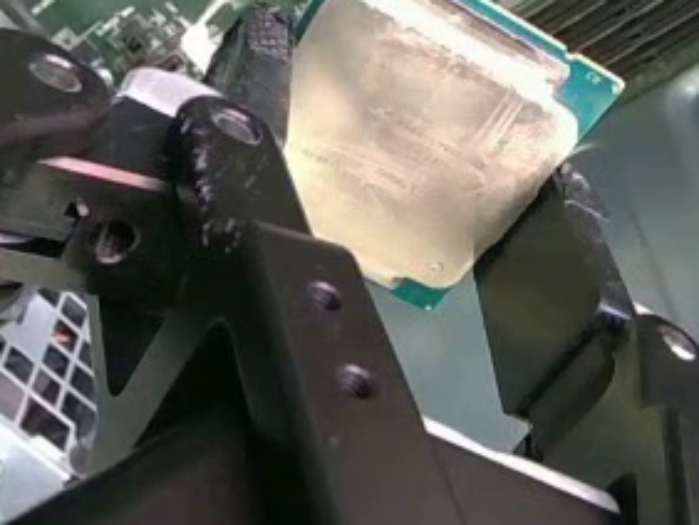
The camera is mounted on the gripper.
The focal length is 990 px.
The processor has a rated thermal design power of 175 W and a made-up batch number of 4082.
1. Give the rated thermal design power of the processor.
175 W
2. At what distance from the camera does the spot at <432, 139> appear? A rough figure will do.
14 cm
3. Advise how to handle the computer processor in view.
Hold it gently by its edges and avoid touching the contacts on its underside.
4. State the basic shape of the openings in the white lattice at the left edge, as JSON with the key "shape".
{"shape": "four-sided"}
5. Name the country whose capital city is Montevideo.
Montevideo is the capital of Uruguay.
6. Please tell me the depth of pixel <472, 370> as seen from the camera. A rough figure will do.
29 cm
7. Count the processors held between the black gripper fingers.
There is one processor held between the fingers.
